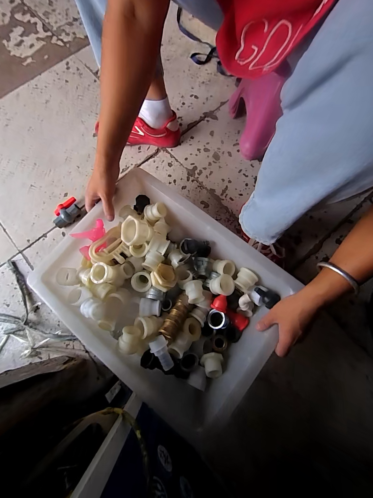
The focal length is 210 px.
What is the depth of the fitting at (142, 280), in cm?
46.6
